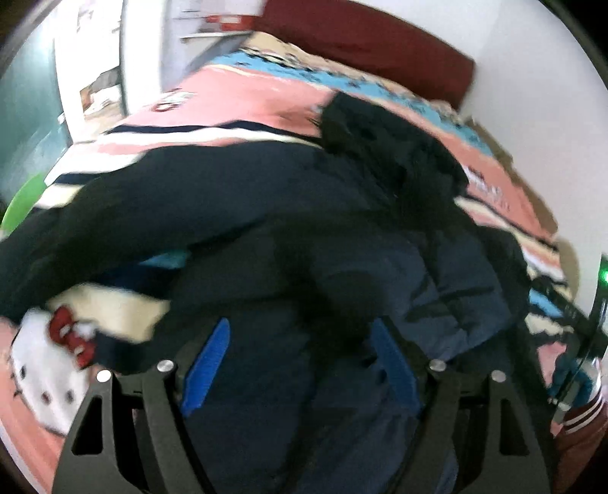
What depth would a depth sensor at the camera report for the hood near [380, 144] (millimeters)? 282mm
What's the depth to the large dark navy hooded jacket near [304, 228] (millimeters)? 225mm
What's the distance from my viewpoint to the spot at [151, 211] (millimeters)? 179mm
Tell me the distance from the viewpoint to the spot at [189, 272]. Use millimeters. 184mm
Using depth, how far is the hood near [380, 144] from the spot at [440, 170] (millimeters)? 259mm
Measure the straight-line distance from the large dark navy hooded jacket near [304, 228] to the spot at [151, 211]. Use millimeters. 148mm
How far are the spot at [226, 218] and the spot at [189, 272] from each other (millimeters)? 61mm
